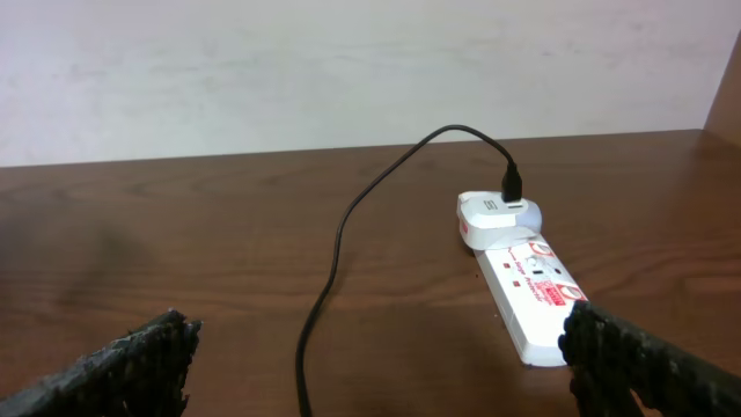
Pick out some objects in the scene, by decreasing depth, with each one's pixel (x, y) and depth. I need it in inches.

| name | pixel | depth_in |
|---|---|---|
| black USB cable | [512, 183] | 13.0 |
| white power strip | [534, 294] | 11.1 |

